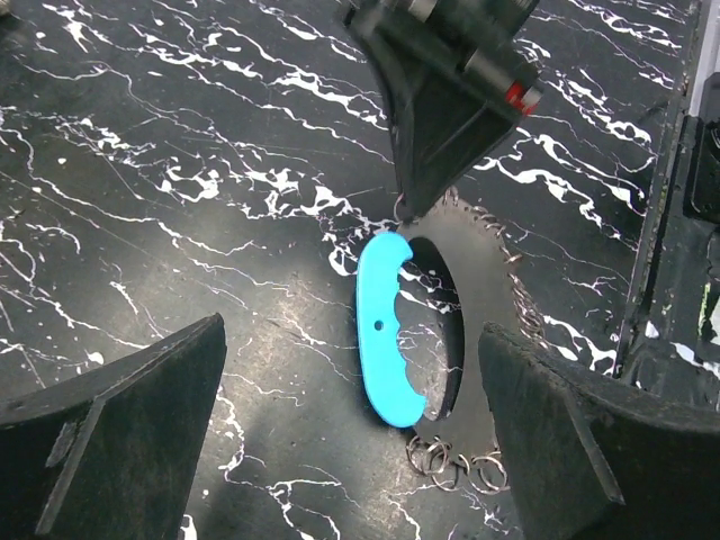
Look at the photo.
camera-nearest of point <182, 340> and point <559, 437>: point <559, 437>
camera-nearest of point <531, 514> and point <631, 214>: point <531, 514>
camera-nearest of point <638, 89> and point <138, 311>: point <138, 311>
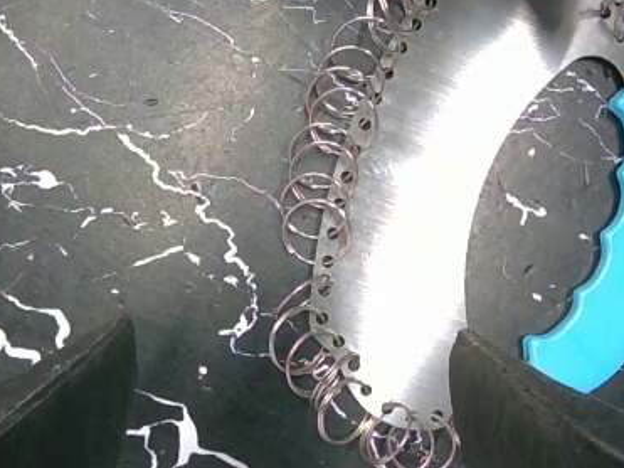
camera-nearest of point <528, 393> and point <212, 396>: point <528, 393>
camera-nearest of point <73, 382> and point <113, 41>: point <73, 382>
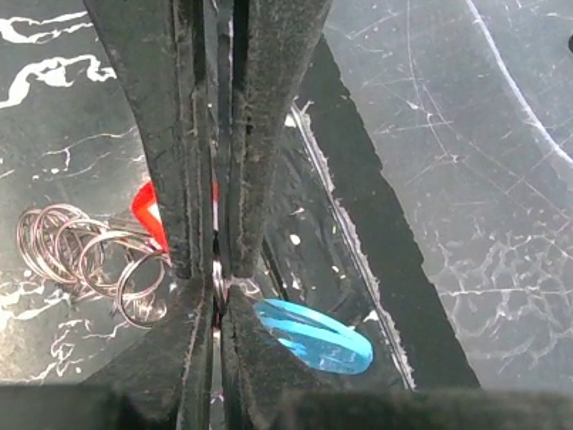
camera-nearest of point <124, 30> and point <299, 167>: point <124, 30>
